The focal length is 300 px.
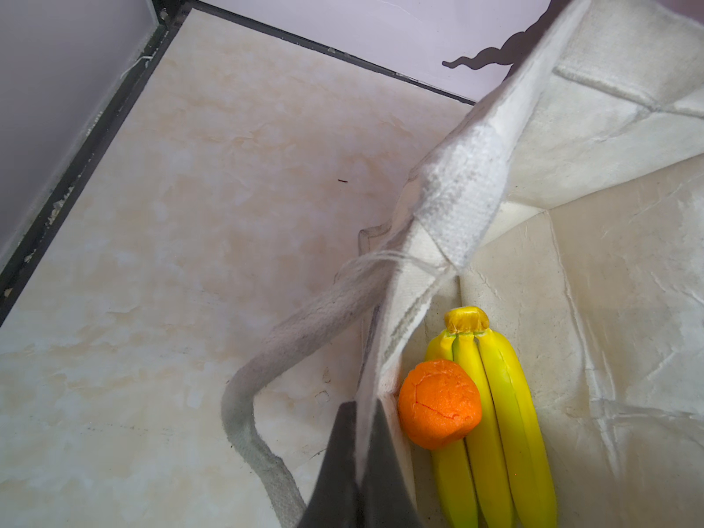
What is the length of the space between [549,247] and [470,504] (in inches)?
8.82

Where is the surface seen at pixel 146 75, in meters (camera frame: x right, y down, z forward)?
(-0.277, -0.238, 0.389)

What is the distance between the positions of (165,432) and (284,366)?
0.236 m

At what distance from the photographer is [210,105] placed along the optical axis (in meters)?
0.392

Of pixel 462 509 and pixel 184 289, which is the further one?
pixel 184 289

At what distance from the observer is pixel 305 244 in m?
0.354

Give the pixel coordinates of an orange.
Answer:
(440, 401)

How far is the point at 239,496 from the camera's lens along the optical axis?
0.260 m

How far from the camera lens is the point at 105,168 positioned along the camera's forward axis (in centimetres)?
32.9

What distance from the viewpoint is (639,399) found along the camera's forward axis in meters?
0.227

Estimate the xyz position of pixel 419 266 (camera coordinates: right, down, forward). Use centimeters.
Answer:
(1.9, 0.0, 8.5)

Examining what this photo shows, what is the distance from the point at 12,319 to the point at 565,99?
43.4 cm

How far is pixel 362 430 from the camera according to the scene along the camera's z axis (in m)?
0.078

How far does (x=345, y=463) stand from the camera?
6.9 cm

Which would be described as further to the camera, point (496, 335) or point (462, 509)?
point (496, 335)

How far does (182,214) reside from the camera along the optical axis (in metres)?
0.332

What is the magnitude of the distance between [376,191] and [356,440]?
361 mm

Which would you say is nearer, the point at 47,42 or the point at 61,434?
the point at 61,434
